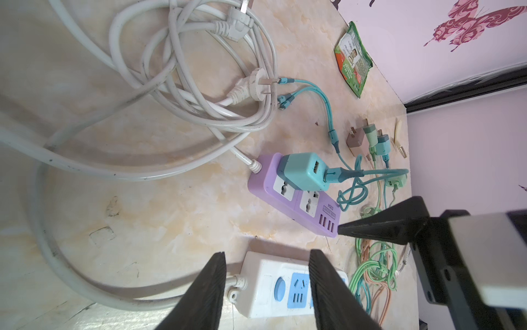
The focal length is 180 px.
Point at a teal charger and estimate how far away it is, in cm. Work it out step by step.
Pixel: (302, 167)
Endpoints: (277, 171), (325, 171)
Span in pixels = 325 - 277 = 48 px
Physical span ≈ 5.2 cm
Depth = focal length × physical span / span in pixels = 180 × 5.2 / 48 = 19.5 cm
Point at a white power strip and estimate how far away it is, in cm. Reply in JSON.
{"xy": [277, 292], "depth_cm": 19.5}
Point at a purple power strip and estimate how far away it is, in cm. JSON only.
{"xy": [321, 222], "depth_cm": 25.7}
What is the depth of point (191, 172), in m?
0.182
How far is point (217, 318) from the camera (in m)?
0.081
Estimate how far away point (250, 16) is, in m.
0.216
